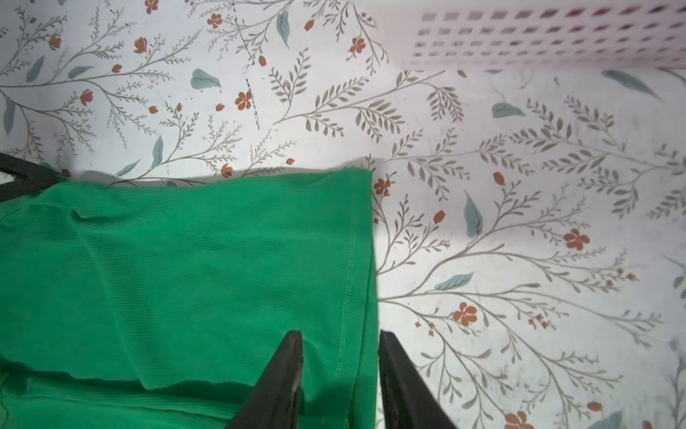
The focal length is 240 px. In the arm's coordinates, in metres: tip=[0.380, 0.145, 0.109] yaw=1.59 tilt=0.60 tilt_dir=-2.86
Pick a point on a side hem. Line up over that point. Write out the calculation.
Side hem: pixel (349, 297)
Going straight down, the gripper lands at: (359, 292)
Offset right in the image ~ -0.007 m
Offset up in the image ~ -0.004 m
Image right, in the arm's axes = (cos(yaw), sin(yaw)) = (cos(1.59), sin(1.59)) = (-0.019, 1.000)
Image up, in the arm's axes = (-sin(yaw), cos(yaw)) = (-1.000, -0.019)
Move = offset right * image right + offset up * image up = -0.007 * (-0.019, 1.000) + (-0.004) * (-1.000, -0.019) = (0.004, -0.007) m
Target = tip + move = (0.380, 0.145) + (0.004, -0.007) = (0.384, 0.138) m
Length of the move = sqrt(0.004**2 + (-0.007)**2) = 0.008 m
Lined up already (within 0.02 m)? 0.008 < 0.02, so yes
